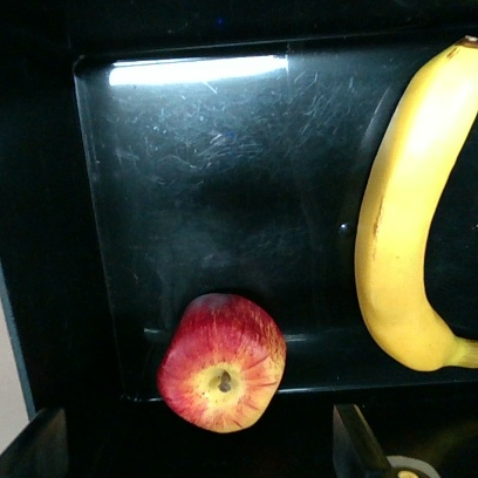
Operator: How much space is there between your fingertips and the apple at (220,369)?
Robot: Distance is 7.2 cm.
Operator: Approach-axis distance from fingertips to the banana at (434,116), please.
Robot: About 7.1 cm, forward only.
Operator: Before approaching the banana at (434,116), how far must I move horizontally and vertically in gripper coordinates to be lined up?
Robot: Shift 11.1 cm to the right and 12.1 cm up.
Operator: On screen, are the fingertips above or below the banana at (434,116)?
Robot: The fingertips appear below the banana at (434,116) in the 2D image.
